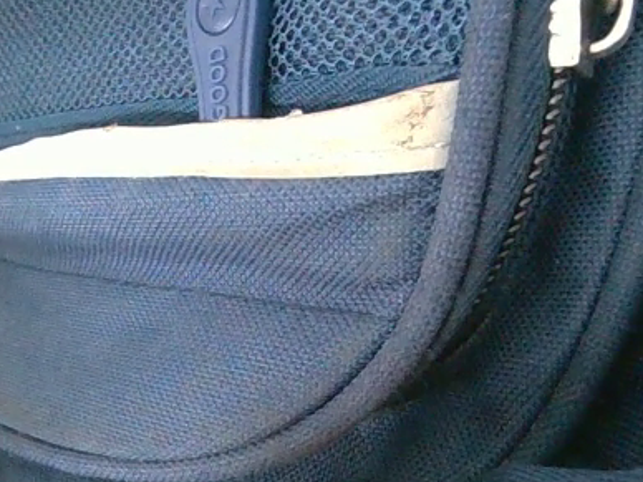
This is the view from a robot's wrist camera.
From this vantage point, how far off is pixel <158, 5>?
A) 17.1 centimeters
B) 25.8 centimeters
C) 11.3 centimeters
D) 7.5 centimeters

C

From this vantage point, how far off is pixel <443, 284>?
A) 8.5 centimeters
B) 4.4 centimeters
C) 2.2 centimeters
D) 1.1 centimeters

A

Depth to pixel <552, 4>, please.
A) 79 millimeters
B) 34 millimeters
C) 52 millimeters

A

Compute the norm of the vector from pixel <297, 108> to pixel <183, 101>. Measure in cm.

2.3 centimeters

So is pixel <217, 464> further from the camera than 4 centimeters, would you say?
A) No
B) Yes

B

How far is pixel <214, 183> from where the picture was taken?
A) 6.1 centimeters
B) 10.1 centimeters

B

